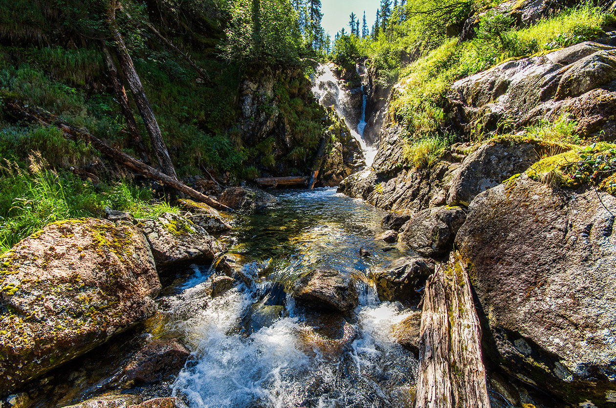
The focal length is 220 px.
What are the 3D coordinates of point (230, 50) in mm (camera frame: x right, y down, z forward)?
(-5085, -10042, 14211)

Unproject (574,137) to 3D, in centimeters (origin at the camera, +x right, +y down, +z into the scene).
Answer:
(526, -132, 431)

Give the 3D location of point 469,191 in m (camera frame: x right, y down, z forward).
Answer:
(3.79, -0.29, 5.13)

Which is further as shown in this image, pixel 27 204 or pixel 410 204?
pixel 410 204

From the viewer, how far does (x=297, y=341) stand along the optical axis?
3426mm

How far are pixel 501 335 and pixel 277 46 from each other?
17994 millimetres

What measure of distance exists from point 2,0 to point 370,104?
28.3 metres

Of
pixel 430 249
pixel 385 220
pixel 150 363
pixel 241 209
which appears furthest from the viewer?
pixel 241 209

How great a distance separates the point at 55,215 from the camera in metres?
3.68

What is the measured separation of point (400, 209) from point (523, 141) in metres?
4.16

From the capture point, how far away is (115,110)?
29.0 ft

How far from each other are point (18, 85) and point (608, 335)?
44.5 feet

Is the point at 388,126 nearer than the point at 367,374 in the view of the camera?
No

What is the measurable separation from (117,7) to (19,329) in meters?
12.5

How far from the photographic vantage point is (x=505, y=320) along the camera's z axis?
2.82 m

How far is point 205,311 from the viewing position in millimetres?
3941

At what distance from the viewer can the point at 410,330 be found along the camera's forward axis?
341 centimetres

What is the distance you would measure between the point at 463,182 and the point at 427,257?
200cm

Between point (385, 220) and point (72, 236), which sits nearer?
point (72, 236)

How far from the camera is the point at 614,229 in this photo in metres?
2.39

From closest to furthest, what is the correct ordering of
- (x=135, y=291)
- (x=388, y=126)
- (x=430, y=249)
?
(x=135, y=291) < (x=430, y=249) < (x=388, y=126)

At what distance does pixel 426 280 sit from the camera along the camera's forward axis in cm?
413

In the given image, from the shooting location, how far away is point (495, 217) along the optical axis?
351cm
